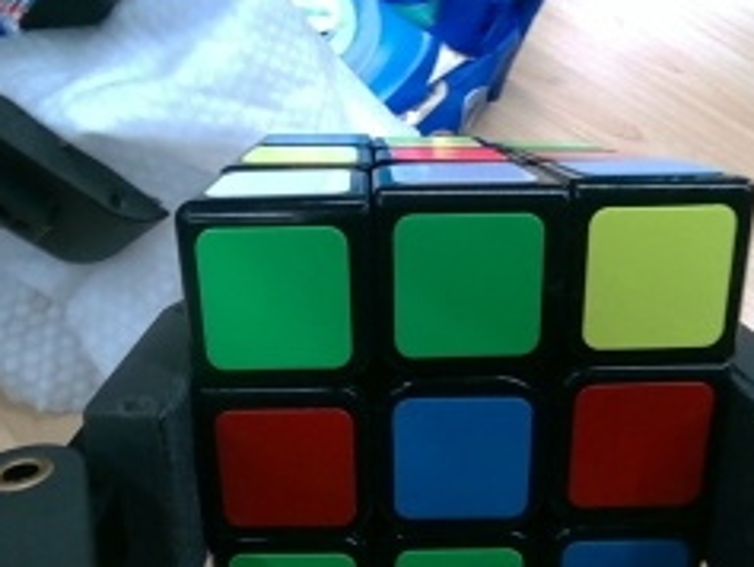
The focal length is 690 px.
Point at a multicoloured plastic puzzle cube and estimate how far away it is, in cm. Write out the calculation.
Pixel: (466, 406)
Edges: (195, 396), (720, 396)
Apparent span = 720 - 195 = 525 px
Real span ≈ 5.7 cm
Distance from the camera = focal length · real span / apparent span = 690 · 5.7 / 525 = 7.5 cm
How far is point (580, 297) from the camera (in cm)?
7.2
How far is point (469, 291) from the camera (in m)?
0.071
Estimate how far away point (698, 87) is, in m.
0.300
